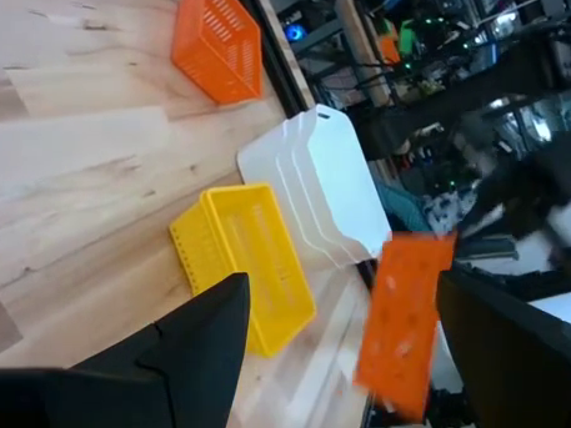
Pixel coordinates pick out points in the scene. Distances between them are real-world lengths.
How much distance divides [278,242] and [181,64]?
0.23 m

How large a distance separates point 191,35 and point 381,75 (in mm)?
1521

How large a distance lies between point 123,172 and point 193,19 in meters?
0.22

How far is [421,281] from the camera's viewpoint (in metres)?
0.32

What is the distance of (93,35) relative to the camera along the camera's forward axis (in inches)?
14.91

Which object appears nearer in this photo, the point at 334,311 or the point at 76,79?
the point at 76,79

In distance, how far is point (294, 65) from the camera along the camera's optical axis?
0.83 m

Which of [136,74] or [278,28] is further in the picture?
[278,28]

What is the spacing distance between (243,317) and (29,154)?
263mm

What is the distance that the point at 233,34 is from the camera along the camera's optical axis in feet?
1.90

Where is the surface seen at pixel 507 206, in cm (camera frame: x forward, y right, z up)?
(35.1, 19.9, 0.7)

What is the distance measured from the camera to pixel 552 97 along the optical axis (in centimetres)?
57.7

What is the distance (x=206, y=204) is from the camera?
1.109ft

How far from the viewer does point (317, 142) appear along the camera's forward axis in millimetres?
481

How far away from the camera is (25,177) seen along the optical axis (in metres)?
0.28

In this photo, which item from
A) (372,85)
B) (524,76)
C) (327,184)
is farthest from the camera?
(372,85)

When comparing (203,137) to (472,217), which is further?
(203,137)

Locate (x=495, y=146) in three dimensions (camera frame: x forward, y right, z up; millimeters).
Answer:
(377, 202, 65)

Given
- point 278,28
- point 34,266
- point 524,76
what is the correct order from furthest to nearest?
point 278,28, point 524,76, point 34,266

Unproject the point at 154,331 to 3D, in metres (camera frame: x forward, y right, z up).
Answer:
(0.072, -0.023, -0.021)

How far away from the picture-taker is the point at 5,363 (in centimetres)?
23.3

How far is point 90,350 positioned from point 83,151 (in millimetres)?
152

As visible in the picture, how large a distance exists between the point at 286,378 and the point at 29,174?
12.86 inches
